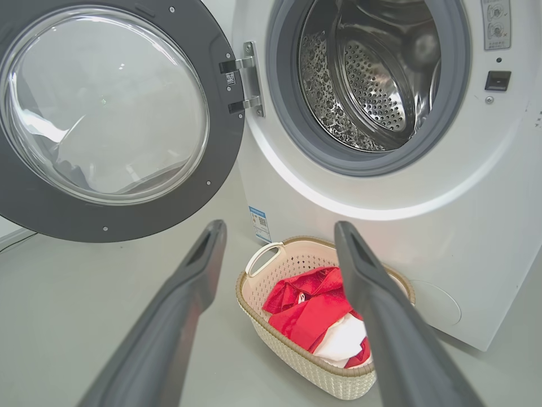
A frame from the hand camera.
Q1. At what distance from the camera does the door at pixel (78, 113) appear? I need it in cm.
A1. 39

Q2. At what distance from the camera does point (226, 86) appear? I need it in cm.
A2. 51

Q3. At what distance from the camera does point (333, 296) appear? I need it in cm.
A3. 53

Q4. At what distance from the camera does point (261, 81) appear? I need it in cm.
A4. 54

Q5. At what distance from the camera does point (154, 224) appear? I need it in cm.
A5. 51

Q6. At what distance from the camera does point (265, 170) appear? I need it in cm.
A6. 62

